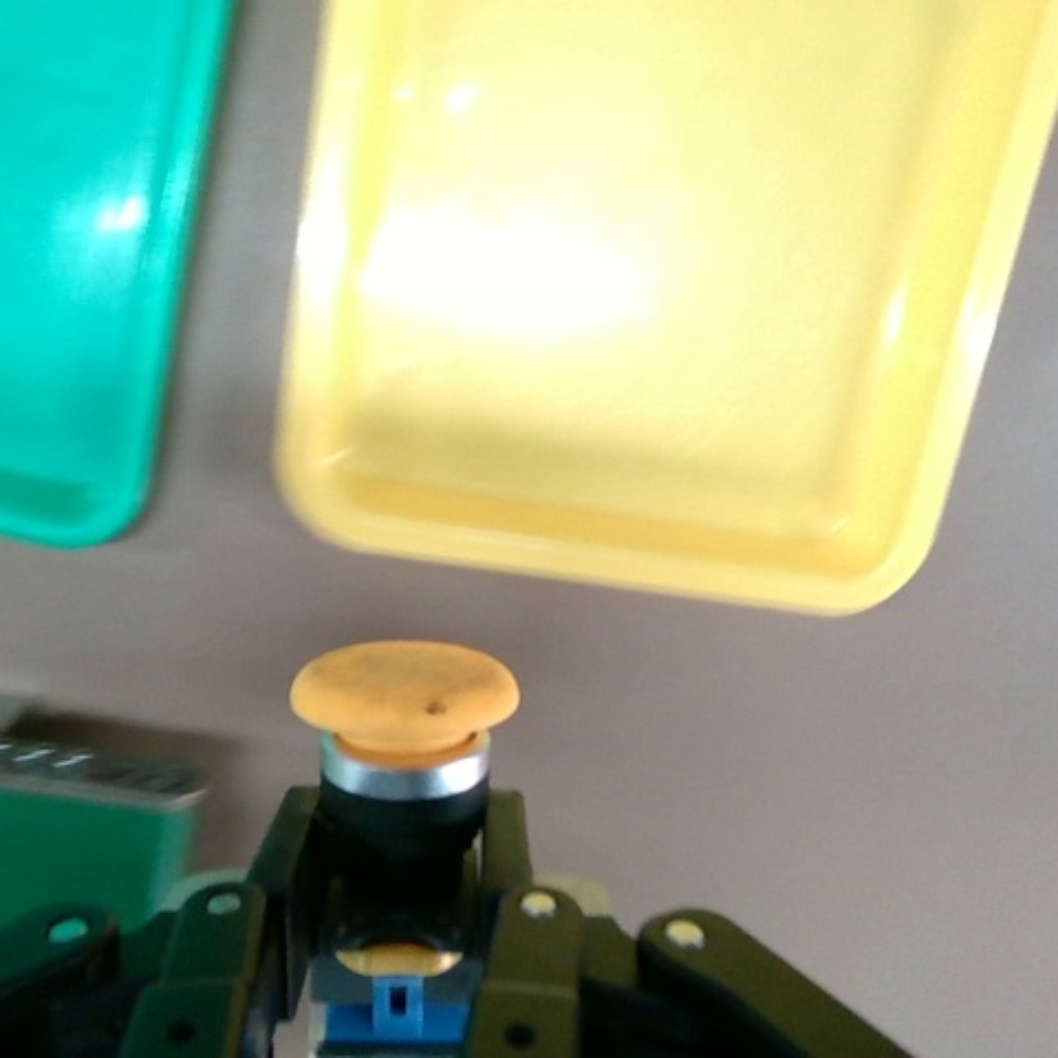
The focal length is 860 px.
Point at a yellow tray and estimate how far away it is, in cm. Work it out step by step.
Pixel: (651, 265)
Edge pixels: (302, 229), (996, 311)
Span in pixels = sqrt((996 - 302)^2 + (311 - 229)^2) = 699 px
True span: about 26.5 cm
Depth = focal length * true span / span in pixels = 860 * 26.5 / 699 = 32.6 cm
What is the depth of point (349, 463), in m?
0.34
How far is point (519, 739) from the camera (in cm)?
38.3
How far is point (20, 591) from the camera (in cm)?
35.4
